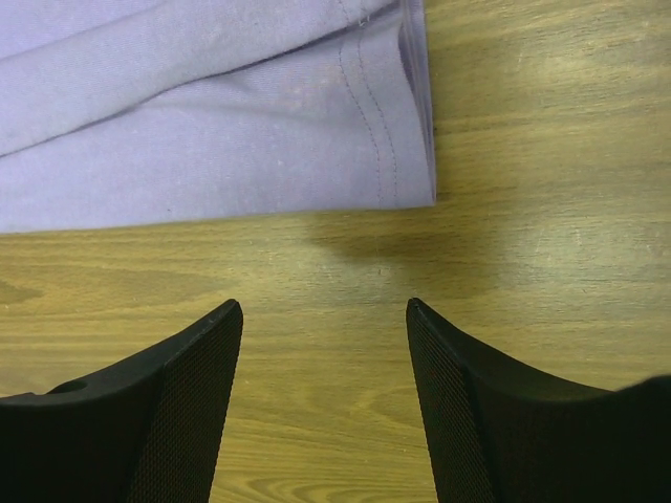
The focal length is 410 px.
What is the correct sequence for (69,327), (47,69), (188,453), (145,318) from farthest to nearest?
(69,327), (145,318), (47,69), (188,453)

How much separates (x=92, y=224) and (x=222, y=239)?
0.224 ft

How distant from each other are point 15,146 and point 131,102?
0.080 meters

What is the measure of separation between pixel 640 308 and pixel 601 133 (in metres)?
0.067

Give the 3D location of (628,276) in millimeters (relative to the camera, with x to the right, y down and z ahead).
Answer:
(105, 8, 147)

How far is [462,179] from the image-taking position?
0.499ft

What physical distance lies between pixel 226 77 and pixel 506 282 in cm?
13.4

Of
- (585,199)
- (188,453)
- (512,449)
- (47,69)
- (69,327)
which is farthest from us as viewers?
(69,327)

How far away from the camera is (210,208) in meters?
0.182

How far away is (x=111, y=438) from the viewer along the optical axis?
0.066m

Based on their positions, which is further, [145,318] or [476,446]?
[145,318]

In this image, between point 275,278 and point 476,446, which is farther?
point 275,278

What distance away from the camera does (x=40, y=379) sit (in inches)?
10.72

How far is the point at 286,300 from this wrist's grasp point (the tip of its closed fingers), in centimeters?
4.8

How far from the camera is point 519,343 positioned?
168mm

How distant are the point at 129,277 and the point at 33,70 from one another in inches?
4.06

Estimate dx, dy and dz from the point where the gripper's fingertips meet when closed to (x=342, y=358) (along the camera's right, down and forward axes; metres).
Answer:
(0.008, 0.030, 0.047)

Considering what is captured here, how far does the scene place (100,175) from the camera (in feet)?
0.635

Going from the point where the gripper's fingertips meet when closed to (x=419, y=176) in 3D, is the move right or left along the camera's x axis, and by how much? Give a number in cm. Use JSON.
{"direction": "right", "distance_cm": 3.5}

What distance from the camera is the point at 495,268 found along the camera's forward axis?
0.160 m

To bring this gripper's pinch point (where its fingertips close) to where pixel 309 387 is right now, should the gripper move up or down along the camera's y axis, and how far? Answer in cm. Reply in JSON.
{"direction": "down", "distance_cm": 4.8}

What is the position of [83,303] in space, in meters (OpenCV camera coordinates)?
(-0.146, 0.028, 0.234)

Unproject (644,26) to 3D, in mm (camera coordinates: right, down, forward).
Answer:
(91, -68, 122)

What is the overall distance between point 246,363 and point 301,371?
0.030m

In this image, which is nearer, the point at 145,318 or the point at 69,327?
the point at 145,318

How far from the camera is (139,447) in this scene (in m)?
0.075

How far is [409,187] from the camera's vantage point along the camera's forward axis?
14.9 cm
